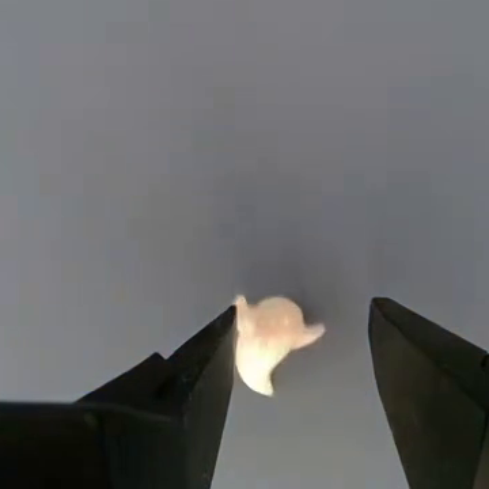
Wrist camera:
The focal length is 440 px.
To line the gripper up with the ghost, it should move 7 mm to the left and 6 mm down.
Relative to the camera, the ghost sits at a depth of 117 mm.
